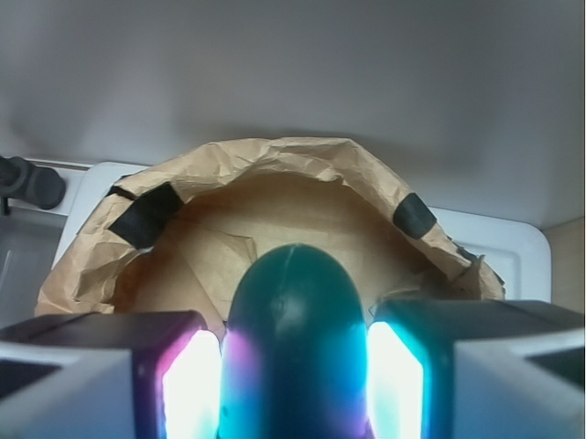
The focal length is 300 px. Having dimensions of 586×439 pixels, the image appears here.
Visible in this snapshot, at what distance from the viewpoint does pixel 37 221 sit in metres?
0.288

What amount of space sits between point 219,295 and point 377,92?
18.5 cm

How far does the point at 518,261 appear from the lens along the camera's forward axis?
23.3 centimetres

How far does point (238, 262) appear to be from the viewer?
24.9cm

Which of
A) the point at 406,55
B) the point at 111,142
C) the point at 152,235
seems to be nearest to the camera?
the point at 406,55

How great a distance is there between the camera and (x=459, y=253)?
131mm

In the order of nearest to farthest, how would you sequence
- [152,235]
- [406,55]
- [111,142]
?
[406,55] < [152,235] < [111,142]

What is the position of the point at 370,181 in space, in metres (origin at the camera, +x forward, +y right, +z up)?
(0.160, 0.049, 0.022)

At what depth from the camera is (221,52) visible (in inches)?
5.31

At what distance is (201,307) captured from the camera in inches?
9.51

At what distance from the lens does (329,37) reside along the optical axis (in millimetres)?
118

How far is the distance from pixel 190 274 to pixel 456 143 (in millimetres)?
210

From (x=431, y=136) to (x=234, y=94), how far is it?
10.9 centimetres

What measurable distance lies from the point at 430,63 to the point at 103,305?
0.194 m

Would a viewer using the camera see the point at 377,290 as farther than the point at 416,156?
Yes

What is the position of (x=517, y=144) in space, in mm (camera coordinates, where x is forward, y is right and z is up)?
(153, 129, 42)

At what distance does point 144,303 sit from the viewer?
0.243 meters

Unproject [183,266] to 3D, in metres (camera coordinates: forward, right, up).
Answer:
(0.249, -0.079, -0.035)

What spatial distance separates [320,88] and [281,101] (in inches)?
0.90

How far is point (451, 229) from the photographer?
246 millimetres

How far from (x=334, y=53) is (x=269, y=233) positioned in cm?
15.4

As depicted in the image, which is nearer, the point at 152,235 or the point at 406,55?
the point at 406,55

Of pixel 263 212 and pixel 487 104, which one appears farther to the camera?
pixel 263 212
